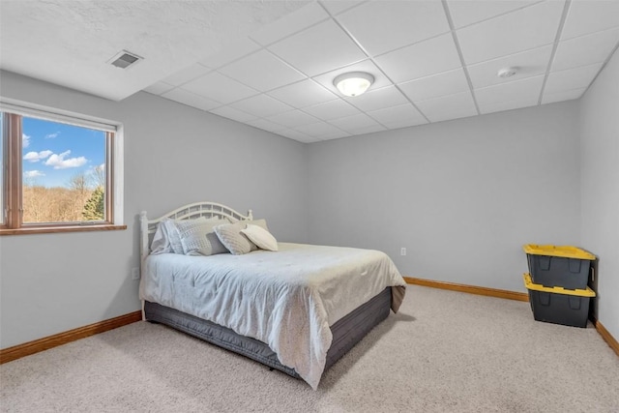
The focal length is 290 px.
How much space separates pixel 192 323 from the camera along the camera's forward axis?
100 inches

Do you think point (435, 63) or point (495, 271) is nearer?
point (435, 63)

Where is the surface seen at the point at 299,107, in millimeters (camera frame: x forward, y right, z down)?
(3521, -123, -1192)

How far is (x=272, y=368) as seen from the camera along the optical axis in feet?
6.82

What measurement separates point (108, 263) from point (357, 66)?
2.92 metres

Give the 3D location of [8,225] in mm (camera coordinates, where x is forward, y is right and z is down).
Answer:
(2326, -2404, 154)

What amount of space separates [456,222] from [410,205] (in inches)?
26.2

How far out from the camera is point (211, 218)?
3.56 m

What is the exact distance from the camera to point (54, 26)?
5.52 ft

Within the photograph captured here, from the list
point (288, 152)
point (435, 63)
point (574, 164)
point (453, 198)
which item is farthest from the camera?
point (288, 152)

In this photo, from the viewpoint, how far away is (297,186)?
523 centimetres

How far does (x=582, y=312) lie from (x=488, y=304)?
858 millimetres

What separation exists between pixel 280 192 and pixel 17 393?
360 centimetres

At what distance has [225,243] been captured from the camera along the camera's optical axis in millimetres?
2980

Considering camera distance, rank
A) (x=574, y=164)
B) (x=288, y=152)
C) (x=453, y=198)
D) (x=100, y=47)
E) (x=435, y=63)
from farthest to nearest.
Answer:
1. (x=288, y=152)
2. (x=453, y=198)
3. (x=574, y=164)
4. (x=435, y=63)
5. (x=100, y=47)

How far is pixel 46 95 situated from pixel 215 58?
1.43 metres

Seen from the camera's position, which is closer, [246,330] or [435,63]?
[246,330]

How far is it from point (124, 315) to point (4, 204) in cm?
136

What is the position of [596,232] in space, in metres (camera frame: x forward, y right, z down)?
(2.76, 2.71, 0.25)

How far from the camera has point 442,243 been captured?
4133mm

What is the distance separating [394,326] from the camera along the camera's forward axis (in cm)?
281

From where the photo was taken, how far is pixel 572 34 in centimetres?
203
